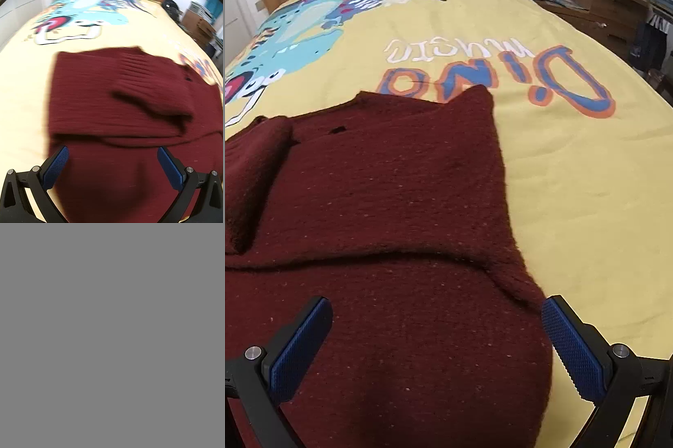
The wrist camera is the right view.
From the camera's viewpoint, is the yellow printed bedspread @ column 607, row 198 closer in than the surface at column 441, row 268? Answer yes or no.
no
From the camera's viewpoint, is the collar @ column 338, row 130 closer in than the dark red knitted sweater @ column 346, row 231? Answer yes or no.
no
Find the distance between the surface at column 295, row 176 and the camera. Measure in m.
0.225 m
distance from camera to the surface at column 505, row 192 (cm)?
22.0 cm
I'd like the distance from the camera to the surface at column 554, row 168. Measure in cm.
23.0 cm
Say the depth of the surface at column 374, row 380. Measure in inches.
5.6 in
